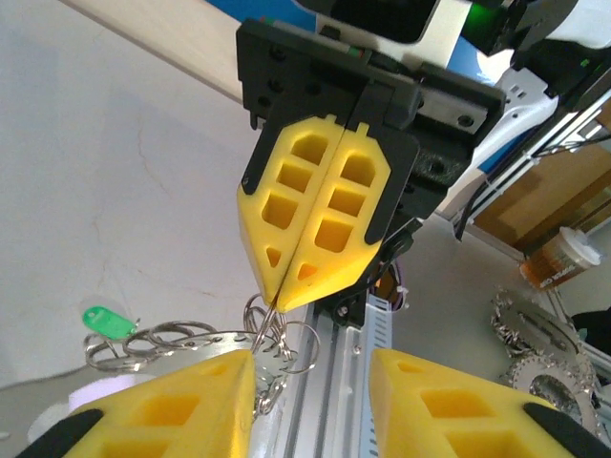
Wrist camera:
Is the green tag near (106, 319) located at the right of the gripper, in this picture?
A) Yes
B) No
B)
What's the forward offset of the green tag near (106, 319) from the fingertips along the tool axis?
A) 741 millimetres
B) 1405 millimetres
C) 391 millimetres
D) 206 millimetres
D)
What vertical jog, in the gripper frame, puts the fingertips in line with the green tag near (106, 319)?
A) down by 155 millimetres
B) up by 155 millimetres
A)
